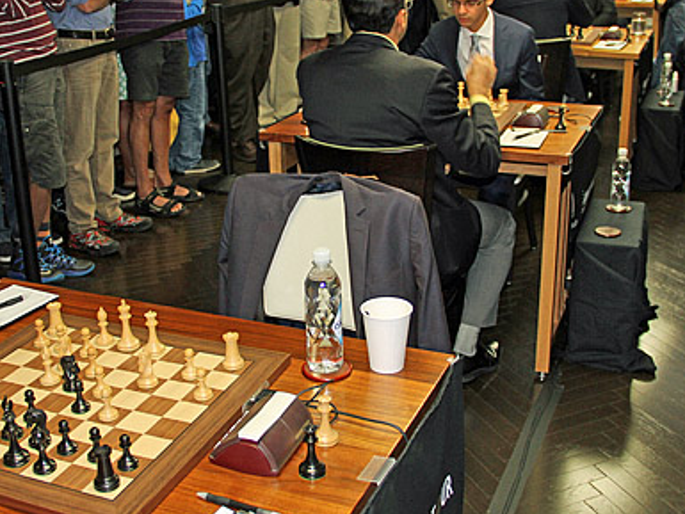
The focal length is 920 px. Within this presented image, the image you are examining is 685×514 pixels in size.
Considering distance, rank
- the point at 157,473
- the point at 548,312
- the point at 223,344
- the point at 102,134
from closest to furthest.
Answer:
the point at 157,473, the point at 223,344, the point at 548,312, the point at 102,134

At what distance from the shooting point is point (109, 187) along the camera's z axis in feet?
17.6

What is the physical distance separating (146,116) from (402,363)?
12.8ft

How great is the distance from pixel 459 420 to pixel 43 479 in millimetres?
1024

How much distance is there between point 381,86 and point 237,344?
1329mm

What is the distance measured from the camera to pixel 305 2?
7.45m

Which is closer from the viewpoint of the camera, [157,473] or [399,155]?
[157,473]

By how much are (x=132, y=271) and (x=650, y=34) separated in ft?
13.6

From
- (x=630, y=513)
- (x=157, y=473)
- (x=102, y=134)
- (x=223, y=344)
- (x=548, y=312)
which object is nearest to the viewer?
(x=157, y=473)

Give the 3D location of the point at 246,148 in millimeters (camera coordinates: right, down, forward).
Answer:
(-717, -809, 6808)

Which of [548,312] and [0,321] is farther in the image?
[548,312]

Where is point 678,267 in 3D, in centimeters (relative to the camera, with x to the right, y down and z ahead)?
(179, 5, 499)

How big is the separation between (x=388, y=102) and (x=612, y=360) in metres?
1.57

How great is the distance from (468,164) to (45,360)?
1731mm

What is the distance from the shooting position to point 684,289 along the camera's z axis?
15.5 ft

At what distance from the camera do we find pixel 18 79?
4.52m

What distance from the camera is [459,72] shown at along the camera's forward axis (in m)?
4.66

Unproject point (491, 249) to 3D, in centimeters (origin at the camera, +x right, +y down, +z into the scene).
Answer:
(63, -3, 393)

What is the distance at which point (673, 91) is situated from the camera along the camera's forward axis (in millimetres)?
6287

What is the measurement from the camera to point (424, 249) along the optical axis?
2.56 m

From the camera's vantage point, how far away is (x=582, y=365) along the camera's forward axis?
13.2 feet

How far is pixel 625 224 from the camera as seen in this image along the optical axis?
4007 millimetres

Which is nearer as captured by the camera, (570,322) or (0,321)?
(0,321)
